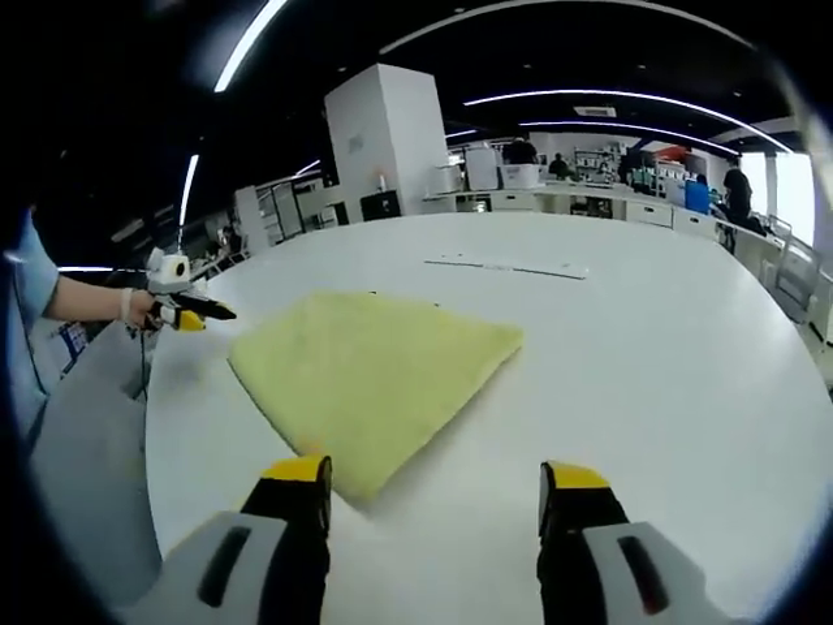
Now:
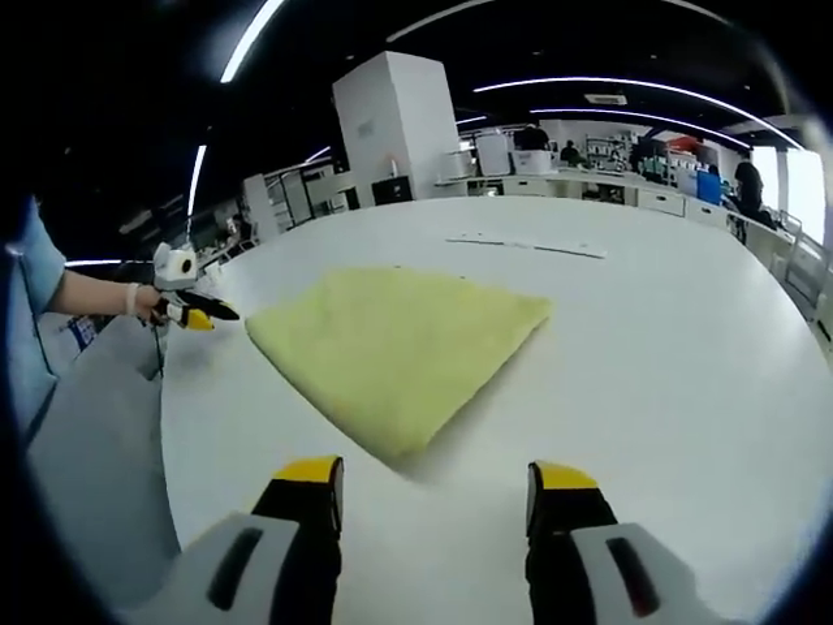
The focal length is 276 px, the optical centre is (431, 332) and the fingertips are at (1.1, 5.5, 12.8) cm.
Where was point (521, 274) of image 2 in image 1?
[497, 299]
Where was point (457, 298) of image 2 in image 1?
[429, 327]
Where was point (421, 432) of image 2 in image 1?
[377, 476]
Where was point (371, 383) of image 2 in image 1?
[337, 418]
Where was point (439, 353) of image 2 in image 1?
[405, 388]
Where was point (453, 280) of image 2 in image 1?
[427, 308]
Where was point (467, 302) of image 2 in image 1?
[439, 332]
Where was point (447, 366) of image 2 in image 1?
[411, 402]
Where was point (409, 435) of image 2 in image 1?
[369, 475]
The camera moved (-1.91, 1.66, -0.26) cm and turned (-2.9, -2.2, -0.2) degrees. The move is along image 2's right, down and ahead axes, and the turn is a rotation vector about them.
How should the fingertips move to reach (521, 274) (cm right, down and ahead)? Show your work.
In image 1: (497, 299)
Lens distortion: too large to triangulate
Depth ≈ 33.3 cm
Right of the camera ≈ 11.5 cm
Down from the camera ≈ -7.4 cm
Offset = (right, down, depth) − fingertips = (11.5, -7.4, 33.3) − (1.1, 5.5, 12.8) = (10.4, -12.9, 20.5) cm
Is that point where the fingertips would close? no
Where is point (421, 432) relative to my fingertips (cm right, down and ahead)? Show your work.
In image 1: (377, 476)
Lens distortion: too large to triangulate
Depth ≈ 15.1 cm
Right of the camera ≈ -0.6 cm
Down from the camera ≈ 5.7 cm
Offset = (right, down, depth) − fingertips = (-0.6, 5.7, 15.1) − (1.1, 5.5, 12.8) = (-1.7, 0.2, 2.3) cm
Is that point where the fingertips would close? no
